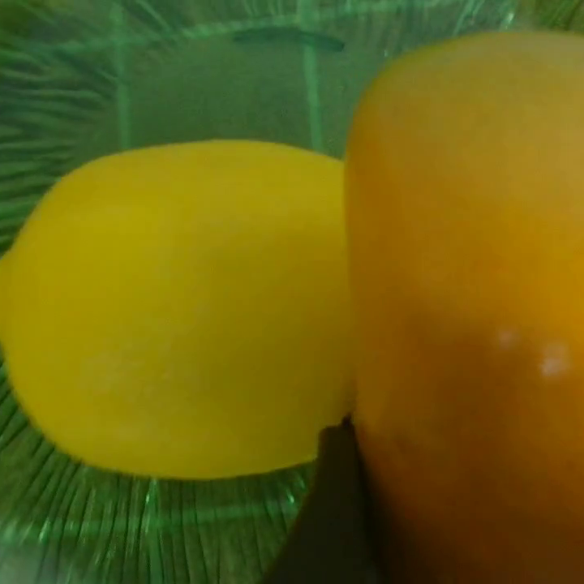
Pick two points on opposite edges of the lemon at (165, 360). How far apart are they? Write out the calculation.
Physical span: about 6.5 cm
Edge pixels: (156, 146), (171, 478)
Apparent span = sqrt((171 - 156)^2 + (478 - 146)^2) = 332 px
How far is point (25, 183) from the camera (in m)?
0.195
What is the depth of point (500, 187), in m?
0.084
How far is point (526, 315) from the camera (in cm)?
8.1
